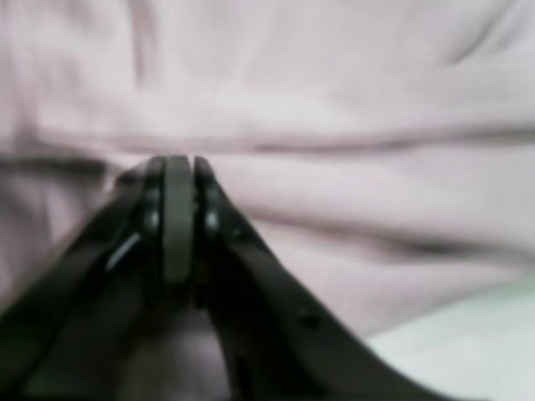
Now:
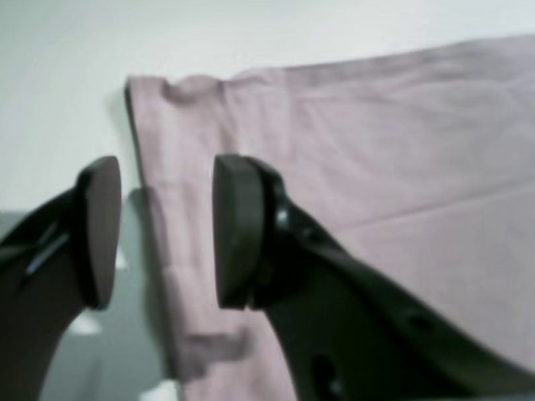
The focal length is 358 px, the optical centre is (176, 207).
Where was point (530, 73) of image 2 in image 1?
out of view
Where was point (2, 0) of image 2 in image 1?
out of view
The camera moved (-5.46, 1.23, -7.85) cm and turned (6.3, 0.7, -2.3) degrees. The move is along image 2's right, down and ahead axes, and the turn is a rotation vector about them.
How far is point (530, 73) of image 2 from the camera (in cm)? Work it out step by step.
Same point in image 1: out of view, so can't triangulate
Depth by eye: about 22.7 cm
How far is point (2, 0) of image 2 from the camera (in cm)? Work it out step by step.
Same point in image 1: out of view, so can't triangulate
Depth by eye: about 24.1 cm
